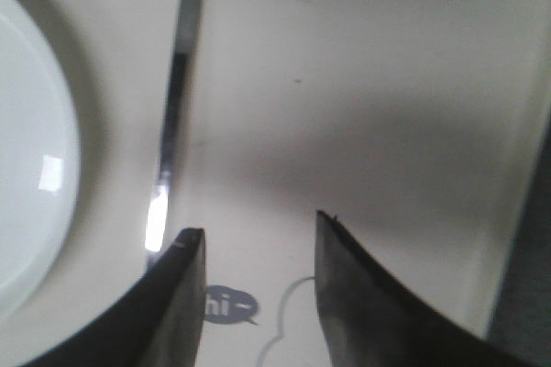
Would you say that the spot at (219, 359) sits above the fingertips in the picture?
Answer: No.
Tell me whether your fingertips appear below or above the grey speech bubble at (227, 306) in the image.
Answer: Above.
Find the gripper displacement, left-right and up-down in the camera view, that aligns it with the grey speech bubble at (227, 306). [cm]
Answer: Left: 2 centimeters and down: 8 centimeters.
